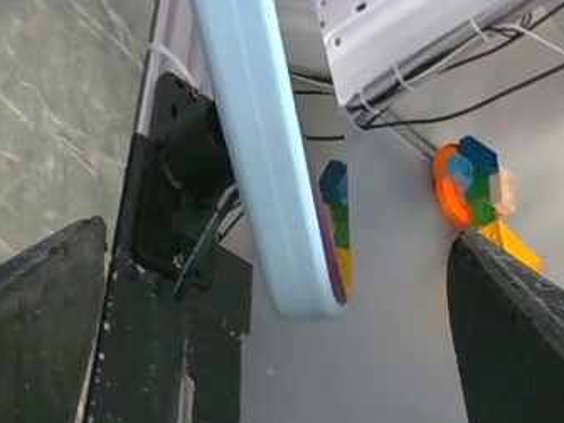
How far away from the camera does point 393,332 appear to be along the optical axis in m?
0.724

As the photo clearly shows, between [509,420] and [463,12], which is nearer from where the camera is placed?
[509,420]

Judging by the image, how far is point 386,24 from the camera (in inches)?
17.46

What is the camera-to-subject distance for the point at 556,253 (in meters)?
1.536

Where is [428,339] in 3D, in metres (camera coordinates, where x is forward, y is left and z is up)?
(0.769, -0.154, -0.133)

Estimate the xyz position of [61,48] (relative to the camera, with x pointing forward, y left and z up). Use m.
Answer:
(0.564, 0.172, 0.128)

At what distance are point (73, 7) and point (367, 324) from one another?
15.28 inches

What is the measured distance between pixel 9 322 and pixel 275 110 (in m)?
0.048

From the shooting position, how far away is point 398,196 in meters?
0.876

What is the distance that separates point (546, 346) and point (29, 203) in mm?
436

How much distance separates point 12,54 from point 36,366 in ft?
1.520

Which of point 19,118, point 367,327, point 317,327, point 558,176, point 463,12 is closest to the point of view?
point 463,12

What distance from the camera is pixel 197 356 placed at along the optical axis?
515mm

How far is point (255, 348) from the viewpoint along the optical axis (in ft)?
1.848

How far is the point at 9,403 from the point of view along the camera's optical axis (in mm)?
101

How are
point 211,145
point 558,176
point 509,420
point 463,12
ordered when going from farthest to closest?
point 558,176, point 211,145, point 463,12, point 509,420

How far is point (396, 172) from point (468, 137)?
0.519ft

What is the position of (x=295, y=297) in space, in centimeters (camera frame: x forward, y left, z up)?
(12.6, -0.2, -1.5)

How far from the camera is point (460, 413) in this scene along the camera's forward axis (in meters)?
0.744

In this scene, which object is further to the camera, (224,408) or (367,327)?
(367,327)

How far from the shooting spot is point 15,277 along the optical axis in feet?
0.362

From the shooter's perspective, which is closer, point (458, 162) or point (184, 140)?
point (184, 140)

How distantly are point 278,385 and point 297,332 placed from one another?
60mm
